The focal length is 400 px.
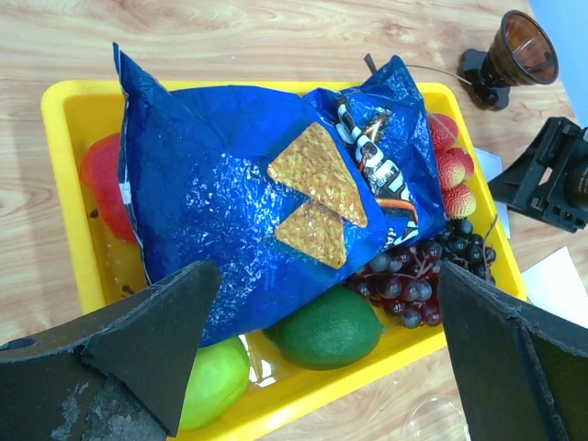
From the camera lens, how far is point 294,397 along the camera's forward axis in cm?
26.5

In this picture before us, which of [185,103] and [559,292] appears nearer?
[185,103]

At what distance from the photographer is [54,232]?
0.290m

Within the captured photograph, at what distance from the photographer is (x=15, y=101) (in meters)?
0.304

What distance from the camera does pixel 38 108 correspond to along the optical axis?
30.9 centimetres

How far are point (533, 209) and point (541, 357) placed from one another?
0.388 metres

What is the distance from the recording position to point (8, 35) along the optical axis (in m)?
0.316

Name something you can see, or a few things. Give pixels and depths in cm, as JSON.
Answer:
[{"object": "blue chip bag", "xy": [234, 185], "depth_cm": 21.9}]

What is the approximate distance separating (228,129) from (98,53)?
183mm

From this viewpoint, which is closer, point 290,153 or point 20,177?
point 290,153

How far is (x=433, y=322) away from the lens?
1.135 feet

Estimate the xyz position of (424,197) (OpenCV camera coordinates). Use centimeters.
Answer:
(12.0, -2.1, 35.6)

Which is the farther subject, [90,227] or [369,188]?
[369,188]

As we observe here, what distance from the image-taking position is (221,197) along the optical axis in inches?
8.55

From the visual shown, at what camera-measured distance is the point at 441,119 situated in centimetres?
35.7

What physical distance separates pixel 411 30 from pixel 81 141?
17.02 inches

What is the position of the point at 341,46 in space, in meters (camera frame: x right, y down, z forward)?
(0.055, -0.201, 0.455)
